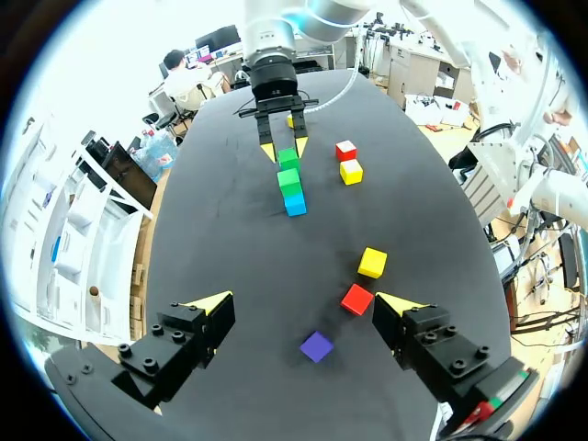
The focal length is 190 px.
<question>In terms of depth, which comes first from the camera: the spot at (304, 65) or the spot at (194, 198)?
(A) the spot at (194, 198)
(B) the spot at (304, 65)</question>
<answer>A</answer>
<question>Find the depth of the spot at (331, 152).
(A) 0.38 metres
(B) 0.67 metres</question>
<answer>A</answer>
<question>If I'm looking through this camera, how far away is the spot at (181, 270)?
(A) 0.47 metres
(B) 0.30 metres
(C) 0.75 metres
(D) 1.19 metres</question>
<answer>B</answer>
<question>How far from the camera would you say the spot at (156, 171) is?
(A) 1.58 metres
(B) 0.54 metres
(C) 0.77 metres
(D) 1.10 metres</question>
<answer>A</answer>
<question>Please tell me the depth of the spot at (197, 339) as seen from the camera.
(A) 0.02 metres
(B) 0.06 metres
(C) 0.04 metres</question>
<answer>B</answer>
